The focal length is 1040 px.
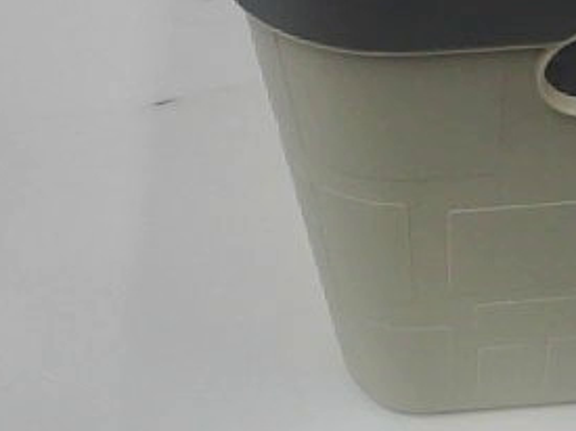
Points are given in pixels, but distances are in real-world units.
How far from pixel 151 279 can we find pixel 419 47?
10.07 inches

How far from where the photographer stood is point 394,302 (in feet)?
1.123

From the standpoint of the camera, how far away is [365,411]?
16.26 inches

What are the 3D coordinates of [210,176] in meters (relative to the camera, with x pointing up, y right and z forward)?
(0.018, -0.037, 0.517)

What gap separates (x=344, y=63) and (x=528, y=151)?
0.058 m

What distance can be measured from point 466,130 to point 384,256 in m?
0.062

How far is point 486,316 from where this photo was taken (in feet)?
1.135

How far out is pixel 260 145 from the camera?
0.527m

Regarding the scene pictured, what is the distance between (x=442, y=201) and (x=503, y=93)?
4.6cm

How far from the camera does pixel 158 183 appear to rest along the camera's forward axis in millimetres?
518

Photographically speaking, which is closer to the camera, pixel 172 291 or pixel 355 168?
pixel 355 168

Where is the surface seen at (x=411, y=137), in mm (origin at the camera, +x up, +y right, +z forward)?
(21, 33, 277)

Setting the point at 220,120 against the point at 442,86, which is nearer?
the point at 442,86

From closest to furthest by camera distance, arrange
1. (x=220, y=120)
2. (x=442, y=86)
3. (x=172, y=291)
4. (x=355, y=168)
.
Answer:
(x=442, y=86)
(x=355, y=168)
(x=172, y=291)
(x=220, y=120)

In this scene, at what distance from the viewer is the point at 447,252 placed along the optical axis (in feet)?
1.042

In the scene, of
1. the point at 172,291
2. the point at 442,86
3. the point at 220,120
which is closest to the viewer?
the point at 442,86

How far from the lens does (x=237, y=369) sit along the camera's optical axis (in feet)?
1.433

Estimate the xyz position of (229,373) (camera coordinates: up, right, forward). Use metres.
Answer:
(-0.065, -0.024, 0.436)

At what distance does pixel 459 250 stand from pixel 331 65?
83 mm

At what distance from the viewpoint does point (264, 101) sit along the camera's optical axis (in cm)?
55.0

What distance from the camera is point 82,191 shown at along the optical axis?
52.2 centimetres

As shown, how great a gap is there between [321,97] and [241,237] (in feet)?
0.715
